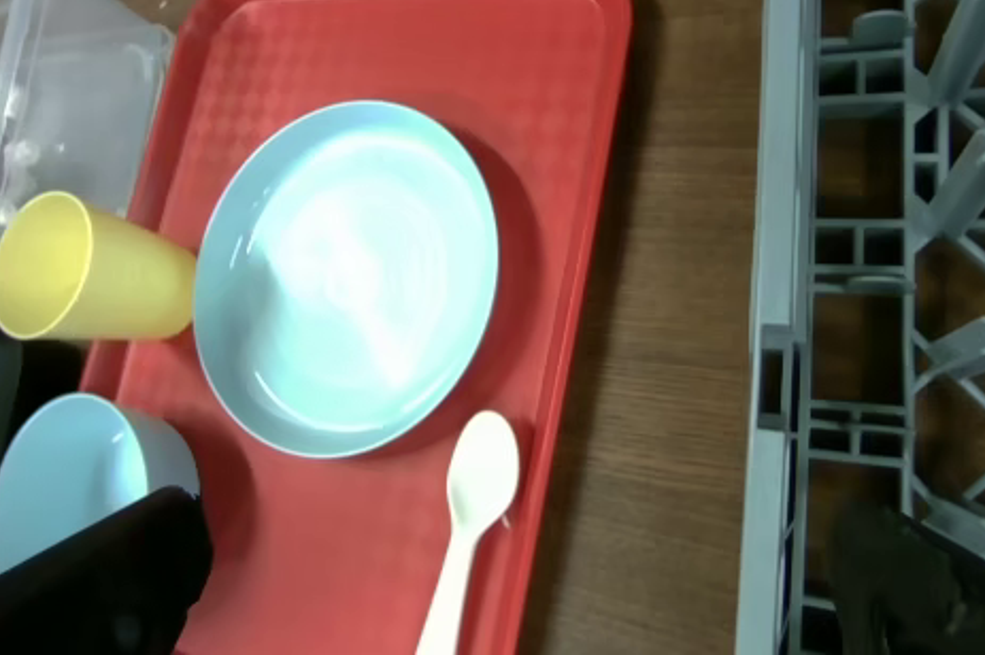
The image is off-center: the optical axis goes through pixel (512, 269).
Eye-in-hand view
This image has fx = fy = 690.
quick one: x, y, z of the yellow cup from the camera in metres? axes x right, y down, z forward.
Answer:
[-0.205, 0.004, 0.333]
